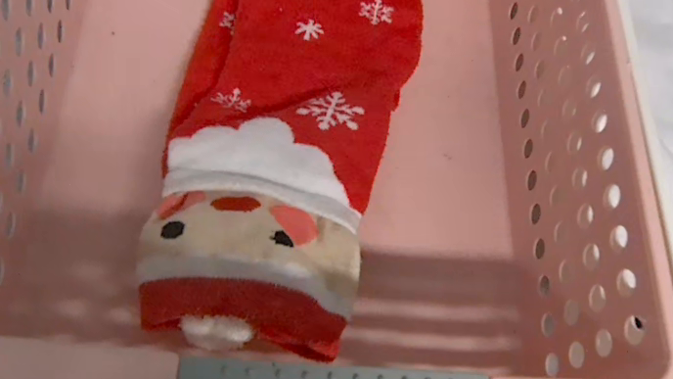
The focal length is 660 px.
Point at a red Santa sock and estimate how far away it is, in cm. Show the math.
Location: (304, 45)
Endpoints: (203, 23), (409, 80)
Size in pixels = √((409 - 203)² + (80 - 23)²) = 214 px
True size ≈ 9.2 cm
Distance = focal length · true size / size in pixels = 660 · 9.2 / 214 = 28.4 cm
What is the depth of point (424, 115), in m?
0.308
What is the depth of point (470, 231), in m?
0.288
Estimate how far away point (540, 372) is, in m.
0.256
